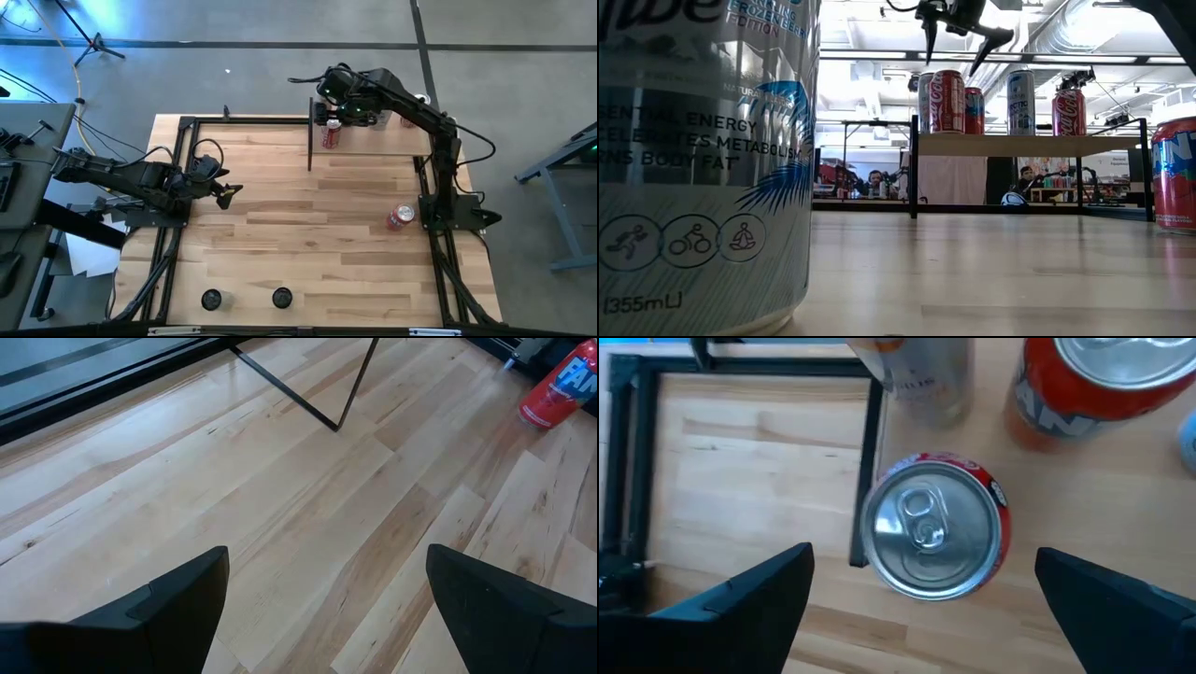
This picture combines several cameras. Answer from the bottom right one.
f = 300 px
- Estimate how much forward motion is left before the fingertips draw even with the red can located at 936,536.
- 1 cm
